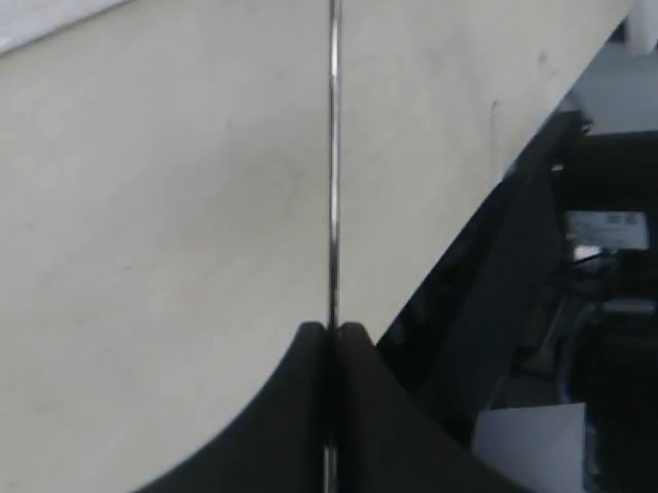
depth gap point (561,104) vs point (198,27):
0.29 m
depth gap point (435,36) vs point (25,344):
0.17 m
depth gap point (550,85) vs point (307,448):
0.42 m
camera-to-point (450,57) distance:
0.37 m
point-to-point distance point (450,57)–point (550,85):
0.17 m
